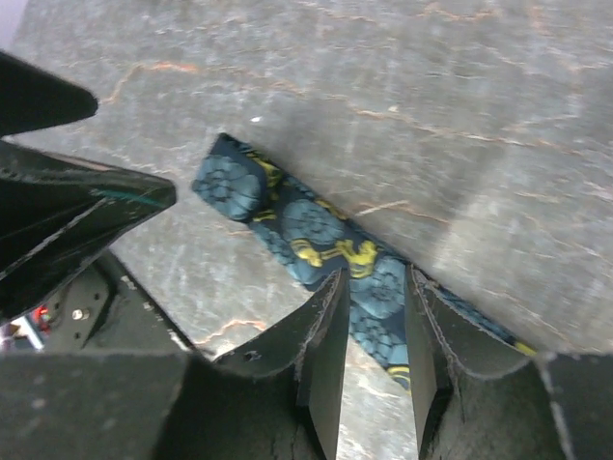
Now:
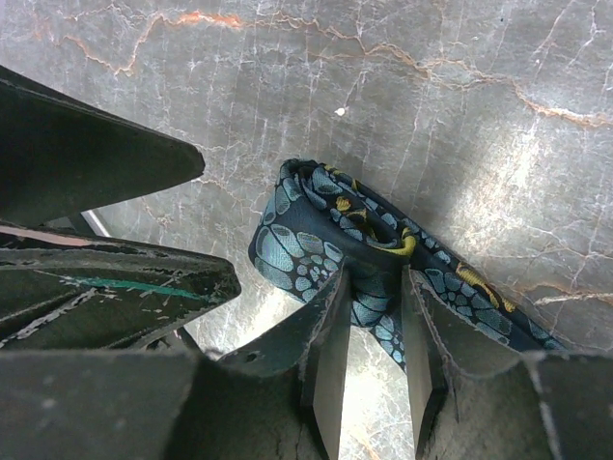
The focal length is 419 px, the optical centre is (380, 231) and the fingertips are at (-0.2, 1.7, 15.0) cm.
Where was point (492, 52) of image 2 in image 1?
[336, 83]
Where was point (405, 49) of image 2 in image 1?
[292, 83]
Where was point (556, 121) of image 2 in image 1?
[364, 116]
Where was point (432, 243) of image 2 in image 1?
[302, 187]
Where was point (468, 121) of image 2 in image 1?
[323, 120]
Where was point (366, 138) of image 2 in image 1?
[270, 134]
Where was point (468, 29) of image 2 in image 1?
[324, 72]
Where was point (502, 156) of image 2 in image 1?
[340, 137]
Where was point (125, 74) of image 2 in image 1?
[108, 103]
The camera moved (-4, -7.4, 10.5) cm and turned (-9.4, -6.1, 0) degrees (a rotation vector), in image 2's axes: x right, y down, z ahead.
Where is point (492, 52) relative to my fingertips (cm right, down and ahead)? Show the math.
Match in image 1: (336, 83)
Lens distortion: small
Corrected for the turn = (336, 83) rotated by (9.4, 6.1, 0) degrees = (379, 1)
Disparity in x = 379 - 492 = -113 px
Pixels from centre = 379 - 380 = -1 px
Depth = (focal length * move right - pixels from centre * move ahead) / disparity = (419 * (-4) - (-1) * 10.5) / (-113) = (-1676 - (-10.5)) / (-113) = -1665.5 / (-113) = 14.7 cm
Right of the camera = (x - centre x) * depth / focal length = (492 - 380) * 14.7 / 419 = 3.9 cm
Down from the camera = (y - centre y) * depth / focal length = (52 - 231) * 14.7 / 419 = -6.3 cm
Offset = (right, down, depth) - fingertips = (3.9, -6.3, 14.7) - (-0.2, 1.7, 15.0) = (4.1, -8.0, -0.3) cm
Is that point where the fingertips would close? no
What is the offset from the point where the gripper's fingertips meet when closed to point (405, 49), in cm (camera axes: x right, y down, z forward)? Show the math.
Match in image 1: (292, 83)
Lens distortion: small
Corrected for the turn = (292, 83) rotated by (9.4, 6.1, 0) degrees = (333, 4)
Disparity in x = 333 - 405 = -72 px
Pixels from centre = 333 - 380 = -47 px
Depth = (focal length * move right - pixels from centre * move ahead) / disparity = (419 * (-4) - (-47) * 10.5) / (-72) = (-1676 - (-493.5)) / (-72) = -1182.5 / (-72) = 16.4 cm
Right of the camera = (x - centre x) * depth / focal length = (405 - 380) * 16.4 / 419 = 1.0 cm
Down from the camera = (y - centre y) * depth / focal length = (49 - 231) * 16.4 / 419 = -7.1 cm
Offset = (right, down, depth) - fingertips = (1.0, -7.1, 16.4) - (-0.2, 1.7, 15.0) = (1.2, -8.8, 1.4) cm
Is that point where the fingertips would close? no
